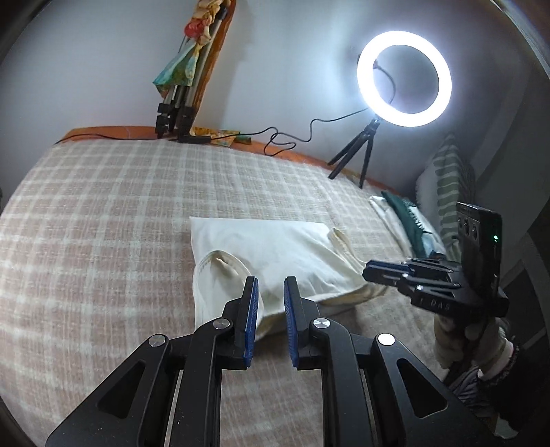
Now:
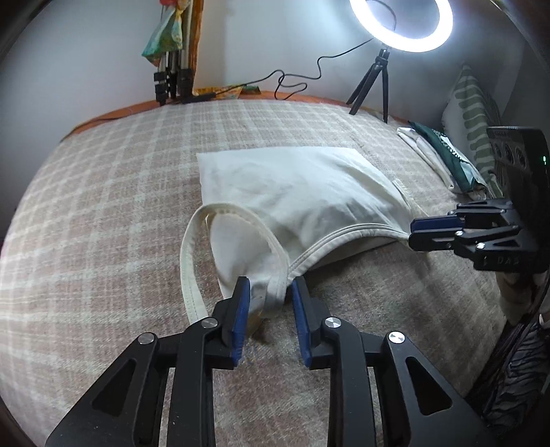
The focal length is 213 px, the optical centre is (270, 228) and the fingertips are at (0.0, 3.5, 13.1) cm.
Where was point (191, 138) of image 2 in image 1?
[184, 188]
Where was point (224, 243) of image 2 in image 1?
[212, 302]
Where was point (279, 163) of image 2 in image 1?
[258, 236]
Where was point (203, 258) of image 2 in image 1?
[192, 315]
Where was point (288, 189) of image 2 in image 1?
[263, 265]
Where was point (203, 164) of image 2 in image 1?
[195, 228]
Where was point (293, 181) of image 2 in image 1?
[267, 257]
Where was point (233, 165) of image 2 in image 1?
[221, 234]
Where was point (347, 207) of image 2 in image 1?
[309, 282]
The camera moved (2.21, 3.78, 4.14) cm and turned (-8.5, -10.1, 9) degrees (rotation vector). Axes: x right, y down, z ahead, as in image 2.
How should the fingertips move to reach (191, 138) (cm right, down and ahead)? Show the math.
In image 1: (184, 188)
Lens distortion: too large to triangulate
Depth ≈ 25.6 cm
Right of the camera ≈ -10.8 cm
Down from the camera ≈ -12.3 cm
From the fingertips = (right, down, depth) - fingertips = (-10.8, -12.3, 25.6) - (0.0, 3.5, 13.1) = (-10.8, -15.8, 12.5) cm
Between the fingers? no
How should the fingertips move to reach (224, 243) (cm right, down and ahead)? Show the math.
In image 1: (212, 302)
Lens distortion: too large to triangulate
Depth ≈ 14.1 cm
Right of the camera = (x - centre x) × depth / focal length = (224 - 270) × 14.1 / 213 = -3.0 cm
Down from the camera = (y - centre y) × depth / focal length = (243 - 228) × 14.1 / 213 = 1.0 cm
From the fingertips = (right, down, depth) - fingertips = (-3.0, 1.0, 14.1) - (0.0, 3.5, 13.1) = (-3.0, -2.5, 1.0) cm
Between the fingers? no
